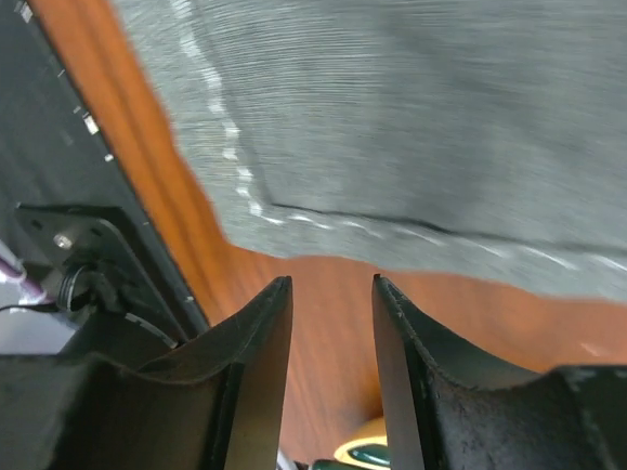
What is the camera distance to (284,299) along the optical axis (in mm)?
121

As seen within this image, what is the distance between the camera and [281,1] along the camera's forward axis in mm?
120

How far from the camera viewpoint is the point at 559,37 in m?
0.10

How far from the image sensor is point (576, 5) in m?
0.10

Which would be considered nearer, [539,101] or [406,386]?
[406,386]

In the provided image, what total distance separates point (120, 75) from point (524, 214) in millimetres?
153

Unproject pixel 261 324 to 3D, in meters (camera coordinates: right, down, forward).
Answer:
(-0.012, 0.021, 0.099)

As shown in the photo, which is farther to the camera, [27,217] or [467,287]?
[27,217]

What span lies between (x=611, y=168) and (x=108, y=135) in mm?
187

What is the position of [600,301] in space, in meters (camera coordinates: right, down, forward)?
(0.111, 0.026, 0.157)

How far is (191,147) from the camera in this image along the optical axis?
17.2 cm

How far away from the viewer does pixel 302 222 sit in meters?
0.18

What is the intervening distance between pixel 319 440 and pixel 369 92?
0.32 metres

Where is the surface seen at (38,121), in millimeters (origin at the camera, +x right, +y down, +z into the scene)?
(-118, -49, 187)

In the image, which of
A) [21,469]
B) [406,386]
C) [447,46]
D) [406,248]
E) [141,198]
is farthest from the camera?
[141,198]

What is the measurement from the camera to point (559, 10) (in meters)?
0.10

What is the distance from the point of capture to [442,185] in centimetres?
14.5

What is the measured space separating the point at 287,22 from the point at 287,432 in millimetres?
348

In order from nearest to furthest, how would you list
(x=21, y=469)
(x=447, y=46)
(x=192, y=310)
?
1. (x=21, y=469)
2. (x=447, y=46)
3. (x=192, y=310)

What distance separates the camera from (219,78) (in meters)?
0.14

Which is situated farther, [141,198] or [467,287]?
[141,198]

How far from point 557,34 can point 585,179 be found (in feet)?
0.15

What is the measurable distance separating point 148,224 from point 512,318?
0.580ft
